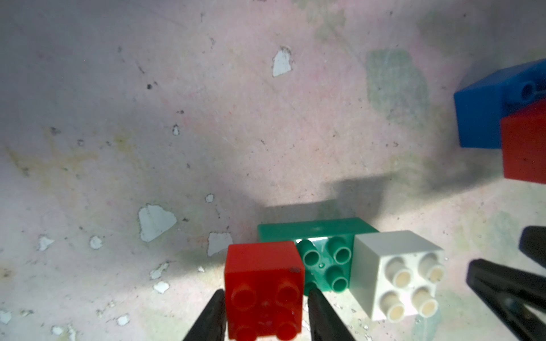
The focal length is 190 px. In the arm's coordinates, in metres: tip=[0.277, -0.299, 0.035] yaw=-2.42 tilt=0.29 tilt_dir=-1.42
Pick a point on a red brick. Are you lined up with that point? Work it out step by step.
Red brick: at (264, 292)
Spot straight below the gripper: (267, 290)
Gap right in the image ≈ -0.003 m
Gap up in the image ≈ 0.015 m
Image right, in the arm's axes = (cos(yaw), sin(yaw)) = (cos(-2.42), sin(-2.42)) = (-0.751, -0.661)
Image up, in the arm's axes = (-sin(yaw), cos(yaw)) = (0.661, -0.751)
Move = gap right × image right + gap up × image up = -0.003 × (-0.751, -0.661) + 0.015 × (0.661, -0.751) = (0.012, -0.009) m
New position = tip + move = (0.277, -0.299) + (0.012, -0.009) = (0.289, -0.308) m
Distance to move = √(0.012² + (-0.009)²) = 0.015 m
Lined up (within 0.02 m)? 0.015 < 0.02, so yes
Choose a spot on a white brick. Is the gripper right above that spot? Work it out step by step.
White brick: at (399, 274)
Spot straight below the gripper: (267, 290)
Gap right in the image ≈ 0.053 m
Gap up in the image ≈ 0.018 m
Image right, in the arm's axes = (cos(yaw), sin(yaw)) = (cos(-2.42), sin(-2.42)) = (-0.751, -0.661)
Image up, in the arm's axes = (-sin(yaw), cos(yaw)) = (0.661, -0.751)
Move = gap right × image right + gap up × image up = 0.053 × (-0.751, -0.661) + 0.018 × (0.661, -0.751) = (-0.028, -0.049) m
New position = tip + move = (0.277, -0.299) + (-0.028, -0.049) = (0.249, -0.348) m
Distance to move = √((-0.028)² + (-0.049)²) = 0.056 m
Lined up (within 0.02 m)? 0.056 ≥ 0.02, so no
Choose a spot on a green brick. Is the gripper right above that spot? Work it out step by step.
Green brick: at (322, 256)
Spot straight below the gripper: (267, 290)
Gap right in the image ≈ 0.028 m
Gap up in the image ≈ 0.015 m
Image right, in the arm's axes = (cos(yaw), sin(yaw)) = (cos(-2.42), sin(-2.42)) = (-0.751, -0.661)
Image up, in the arm's axes = (-sin(yaw), cos(yaw)) = (0.661, -0.751)
Move = gap right × image right + gap up × image up = 0.028 × (-0.751, -0.661) + 0.015 × (0.661, -0.751) = (-0.011, -0.030) m
New position = tip + move = (0.277, -0.299) + (-0.011, -0.030) = (0.266, -0.329) m
Distance to move = √((-0.011)² + (-0.030)²) = 0.032 m
Lined up (within 0.02 m)? 0.032 ≥ 0.02, so no
